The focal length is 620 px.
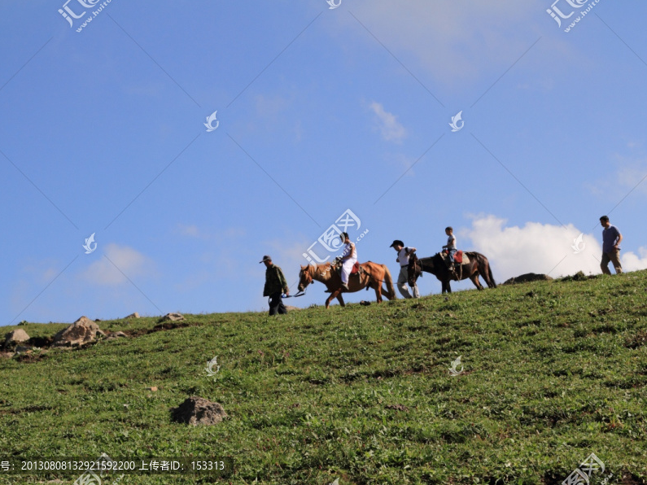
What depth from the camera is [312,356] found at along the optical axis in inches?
781

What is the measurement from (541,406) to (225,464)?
661 centimetres

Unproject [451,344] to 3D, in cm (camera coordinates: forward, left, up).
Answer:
(1910, -394, -315)

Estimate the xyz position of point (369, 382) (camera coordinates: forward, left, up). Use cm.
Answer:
(1673, -123, -378)

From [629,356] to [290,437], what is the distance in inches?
365

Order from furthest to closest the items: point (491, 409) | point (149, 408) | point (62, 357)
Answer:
point (62, 357), point (149, 408), point (491, 409)

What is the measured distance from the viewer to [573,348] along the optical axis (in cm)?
1723

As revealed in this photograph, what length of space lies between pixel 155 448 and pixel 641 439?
30.4 ft

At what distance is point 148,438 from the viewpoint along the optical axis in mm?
13394

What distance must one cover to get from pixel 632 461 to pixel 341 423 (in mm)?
5382

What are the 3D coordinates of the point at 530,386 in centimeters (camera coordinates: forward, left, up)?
(1449, -485, -339)

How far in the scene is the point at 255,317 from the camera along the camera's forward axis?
92.1 ft

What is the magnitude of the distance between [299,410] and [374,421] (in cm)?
196

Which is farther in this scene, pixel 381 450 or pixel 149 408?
pixel 149 408

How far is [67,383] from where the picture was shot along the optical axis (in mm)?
20648

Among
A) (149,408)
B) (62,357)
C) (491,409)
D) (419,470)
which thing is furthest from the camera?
(62,357)

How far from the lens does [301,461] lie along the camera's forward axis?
443 inches

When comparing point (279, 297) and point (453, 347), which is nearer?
point (453, 347)

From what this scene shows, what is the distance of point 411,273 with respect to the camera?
1184 inches

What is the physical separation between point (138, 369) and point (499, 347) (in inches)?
468

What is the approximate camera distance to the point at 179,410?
15.3 meters

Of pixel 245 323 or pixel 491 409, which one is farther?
pixel 245 323

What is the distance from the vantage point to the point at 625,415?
1200cm
